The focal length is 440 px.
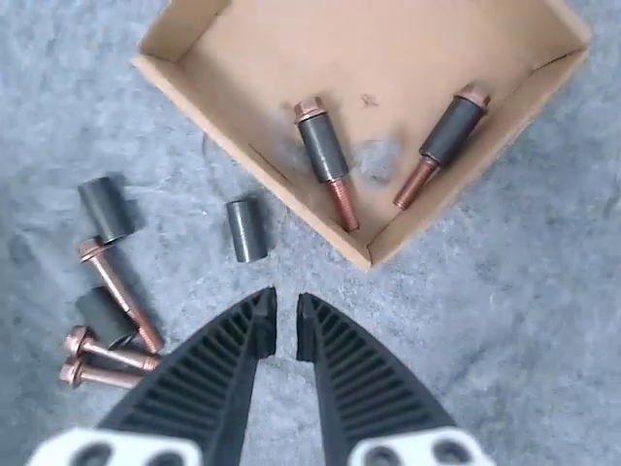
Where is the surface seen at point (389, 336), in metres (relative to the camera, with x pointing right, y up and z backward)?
(0.049, -0.064, -0.263)

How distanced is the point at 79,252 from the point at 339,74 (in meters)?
0.18

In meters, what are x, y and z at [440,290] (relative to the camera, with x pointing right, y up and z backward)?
(0.078, -0.036, -0.259)

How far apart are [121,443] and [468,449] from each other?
0.06 metres

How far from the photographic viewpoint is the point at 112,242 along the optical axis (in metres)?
0.26

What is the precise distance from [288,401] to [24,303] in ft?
0.56

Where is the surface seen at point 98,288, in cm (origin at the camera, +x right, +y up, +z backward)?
(-12.2, -3.5, -25.9)

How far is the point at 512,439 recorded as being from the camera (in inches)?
10.49

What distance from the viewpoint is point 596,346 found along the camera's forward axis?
0.26 metres

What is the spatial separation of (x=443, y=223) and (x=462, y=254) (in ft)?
0.07

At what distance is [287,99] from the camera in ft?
0.81

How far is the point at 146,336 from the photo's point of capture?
0.855ft

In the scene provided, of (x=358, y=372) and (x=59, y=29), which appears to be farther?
(x=59, y=29)

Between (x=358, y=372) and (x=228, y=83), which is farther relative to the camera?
(x=228, y=83)

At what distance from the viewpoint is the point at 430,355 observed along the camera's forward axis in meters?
0.26

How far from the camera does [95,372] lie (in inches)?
10.41

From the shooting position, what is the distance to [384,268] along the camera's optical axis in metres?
0.26

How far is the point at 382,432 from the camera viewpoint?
8.1 cm

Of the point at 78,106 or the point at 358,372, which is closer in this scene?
the point at 358,372

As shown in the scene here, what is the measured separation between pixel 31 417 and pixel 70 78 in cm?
20.9

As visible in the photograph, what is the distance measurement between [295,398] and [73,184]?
0.18m
